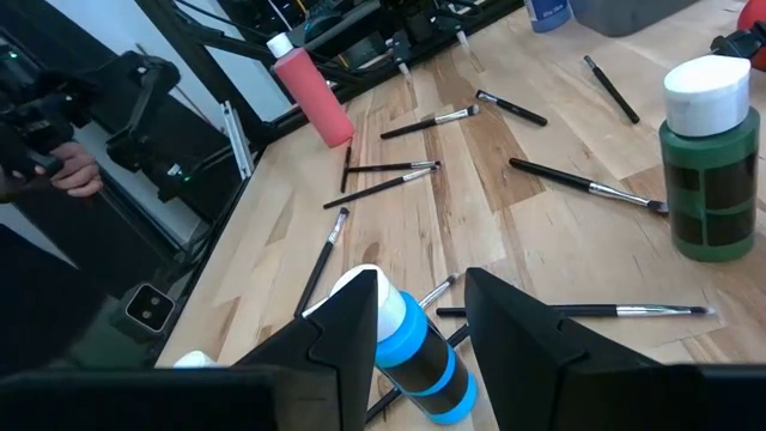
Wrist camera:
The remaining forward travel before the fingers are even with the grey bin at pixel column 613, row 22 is 0.35 metres.
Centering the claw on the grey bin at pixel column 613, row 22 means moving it 0.22 metres right and 0.10 metres up.
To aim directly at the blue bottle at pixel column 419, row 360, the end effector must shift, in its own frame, down.
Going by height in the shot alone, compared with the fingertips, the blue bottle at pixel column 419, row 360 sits lower.
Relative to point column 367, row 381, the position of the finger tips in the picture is higher.
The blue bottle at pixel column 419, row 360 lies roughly 0.08 metres from the fingertips.
